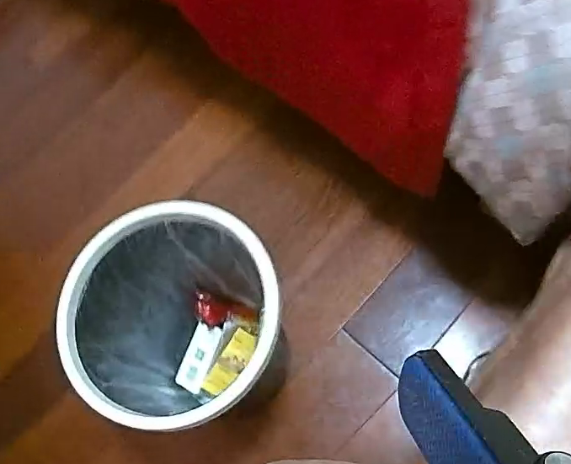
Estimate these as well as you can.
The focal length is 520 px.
Q: Report the depth value at the spot at pixel (106,26). Use cm. A rough figure will do.
A: 116 cm
Q: which one is more distant the spot at pixel (173,309) or the spot at pixel (99,186)
A: The spot at pixel (99,186)
Q: Which is nearer to the camera, would you say: the spot at pixel (552,145) or the spot at pixel (28,373)?
A: The spot at pixel (552,145)
Q: Can you measure the spot at pixel (167,77) to the spot at pixel (28,373), in cm? A rough figure will do.
A: 65 cm
Q: Give me the depth of the spot at pixel (167,77). Use cm. A rough figure will do.
A: 104 cm
Q: Less than 47 cm between the lens and the spot at pixel (232,128)? Write 1 for yes and 0 for no.
A: 0
Q: Give the 3D distance separating the spot at pixel (99,186) and the spot at pixel (552,145). Use cm. A rough figure will do.
A: 80 cm
